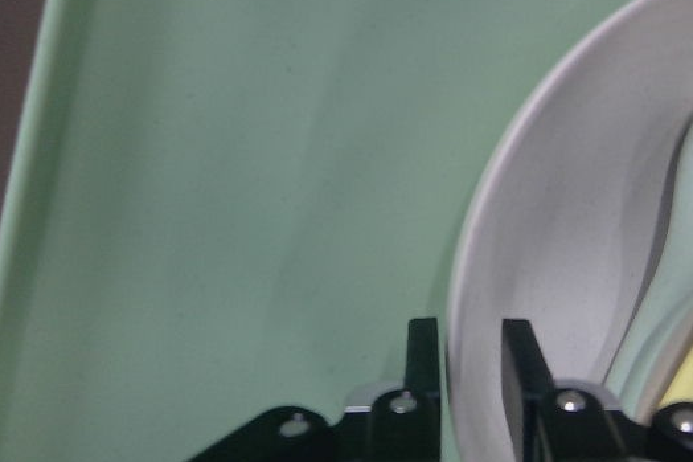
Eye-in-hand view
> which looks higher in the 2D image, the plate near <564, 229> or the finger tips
the plate near <564, 229>
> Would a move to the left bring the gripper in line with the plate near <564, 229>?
no
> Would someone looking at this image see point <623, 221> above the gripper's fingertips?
yes
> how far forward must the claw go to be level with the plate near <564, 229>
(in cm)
3.4 centimeters
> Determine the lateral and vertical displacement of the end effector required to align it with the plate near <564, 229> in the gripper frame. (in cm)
right: 2.8 centimeters, then up: 2.7 centimeters
